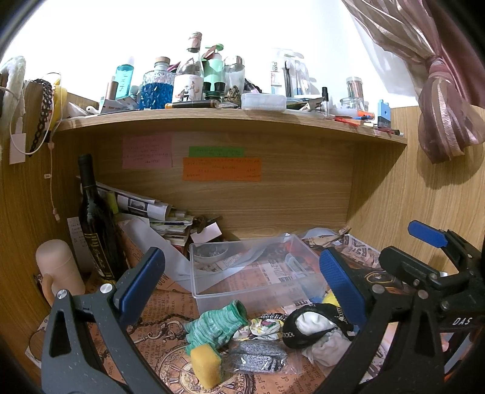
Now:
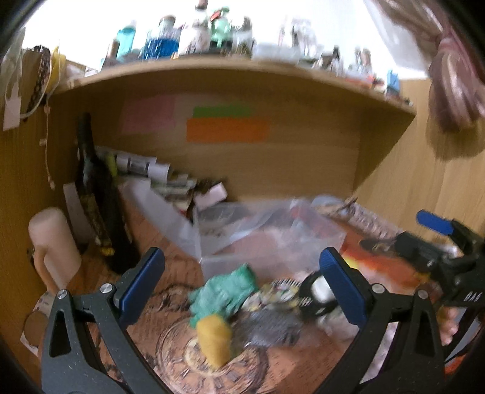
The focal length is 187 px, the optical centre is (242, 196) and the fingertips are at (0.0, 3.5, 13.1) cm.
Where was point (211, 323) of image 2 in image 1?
[203, 351]
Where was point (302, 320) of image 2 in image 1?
[285, 351]
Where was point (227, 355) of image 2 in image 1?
[217, 379]
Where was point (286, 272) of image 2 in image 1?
[275, 306]
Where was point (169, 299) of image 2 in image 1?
[167, 328]
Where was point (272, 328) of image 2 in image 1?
[259, 357]
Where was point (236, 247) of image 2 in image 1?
[230, 281]
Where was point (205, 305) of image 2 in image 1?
[199, 335]
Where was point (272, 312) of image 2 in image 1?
[260, 343]
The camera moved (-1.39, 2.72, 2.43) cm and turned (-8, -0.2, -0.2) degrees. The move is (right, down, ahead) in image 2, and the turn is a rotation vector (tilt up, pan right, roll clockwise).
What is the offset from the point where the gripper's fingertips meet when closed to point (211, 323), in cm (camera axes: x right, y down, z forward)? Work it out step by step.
In image 1: (203, 351)
Lens distortion: too large to triangulate
Estimated depth ≈ 14.9 cm
Right of the camera ≈ -3.1 cm
Down from the camera ≈ 12.4 cm
From the fingertips = (right, down, depth) - fingertips = (-3.1, 12.4, 14.9) - (0.0, 3.5, 13.1) = (-3.1, 8.9, 1.8) cm
Would closing now pinch that exact spot? no
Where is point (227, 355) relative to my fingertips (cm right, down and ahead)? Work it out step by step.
In image 1: (217, 379)
Lens distortion: too large to triangulate
Estimated depth ≈ 14.2 cm
Right of the camera ≈ -1.6 cm
Down from the camera ≈ 16.7 cm
From the fingertips = (right, down, depth) - fingertips = (-1.6, 16.7, 14.2) - (0.0, 3.5, 13.1) = (-1.6, 13.2, 1.1) cm
Would closing now pinch that exact spot? no
